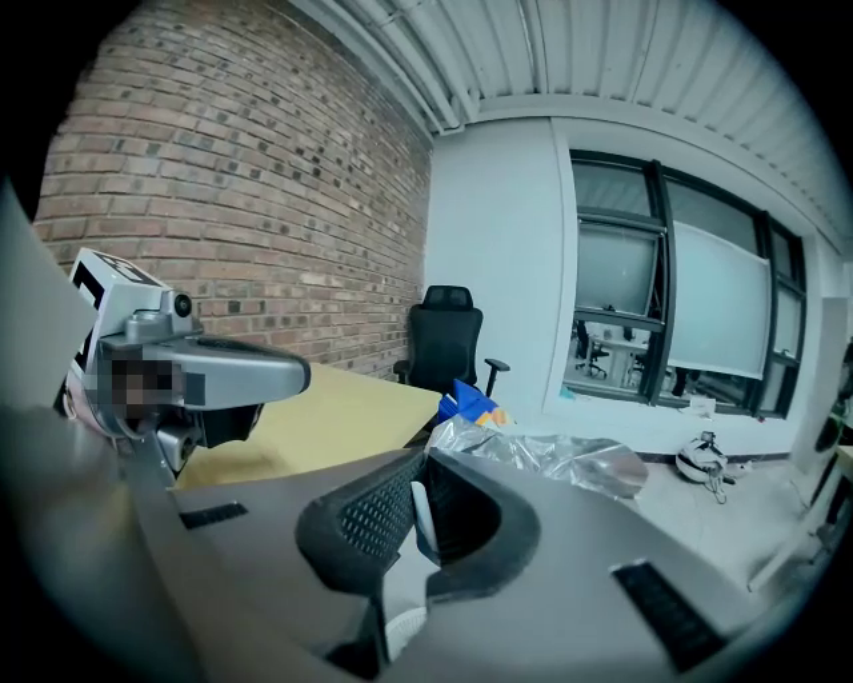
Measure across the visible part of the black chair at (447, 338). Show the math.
Actual span ≈ 46.9 cm
Edge pixels: (410, 329), (474, 346)
Span in pixels = √((474 - 410)² + (346 - 329)²) = 66 px
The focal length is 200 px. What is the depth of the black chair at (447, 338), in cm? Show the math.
Distance = focal length · actual span / span in pixels = 200 · 46.9 / 66 = 142.1 cm
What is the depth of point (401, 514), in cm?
8.2
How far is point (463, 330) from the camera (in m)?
1.392
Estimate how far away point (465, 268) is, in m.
1.448
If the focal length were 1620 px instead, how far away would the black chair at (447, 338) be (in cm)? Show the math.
Distance = focal length · actual span / span in pixels = 1620 · 46.9 / 66 = 1151.2 cm
